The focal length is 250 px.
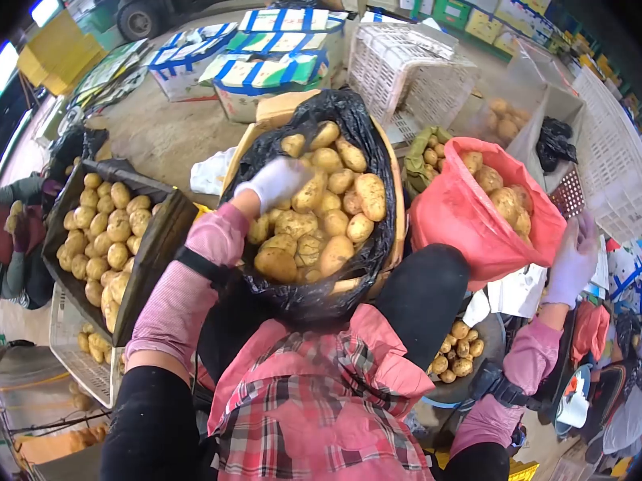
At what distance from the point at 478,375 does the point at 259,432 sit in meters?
0.315

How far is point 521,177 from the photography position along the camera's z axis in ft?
1.314

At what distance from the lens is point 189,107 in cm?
108.8

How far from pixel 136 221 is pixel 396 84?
82.1 centimetres

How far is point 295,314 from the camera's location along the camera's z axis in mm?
507

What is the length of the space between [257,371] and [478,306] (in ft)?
2.261

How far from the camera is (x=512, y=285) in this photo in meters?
0.652

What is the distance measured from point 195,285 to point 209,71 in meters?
0.899

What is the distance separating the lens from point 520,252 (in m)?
0.319

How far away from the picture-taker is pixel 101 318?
40.9 centimetres

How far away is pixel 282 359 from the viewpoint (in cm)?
39.9

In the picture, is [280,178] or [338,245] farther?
[338,245]

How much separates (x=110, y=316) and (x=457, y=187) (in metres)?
0.761

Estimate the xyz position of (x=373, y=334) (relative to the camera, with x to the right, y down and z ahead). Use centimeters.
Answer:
(9.2, 16.0, 39.6)

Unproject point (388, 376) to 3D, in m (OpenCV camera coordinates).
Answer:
(0.113, 0.221, 0.349)

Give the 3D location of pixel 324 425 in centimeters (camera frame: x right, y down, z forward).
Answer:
(0.5, 19.9, 21.2)

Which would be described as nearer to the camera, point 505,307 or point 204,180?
point 505,307

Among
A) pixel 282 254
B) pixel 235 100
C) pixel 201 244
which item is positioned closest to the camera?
pixel 201 244

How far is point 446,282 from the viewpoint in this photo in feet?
1.141

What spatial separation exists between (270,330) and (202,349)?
6.15 inches

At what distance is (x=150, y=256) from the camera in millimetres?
445

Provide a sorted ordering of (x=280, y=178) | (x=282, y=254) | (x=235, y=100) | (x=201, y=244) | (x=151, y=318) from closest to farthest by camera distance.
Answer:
1. (x=151, y=318)
2. (x=201, y=244)
3. (x=280, y=178)
4. (x=282, y=254)
5. (x=235, y=100)

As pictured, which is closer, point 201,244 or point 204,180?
point 201,244
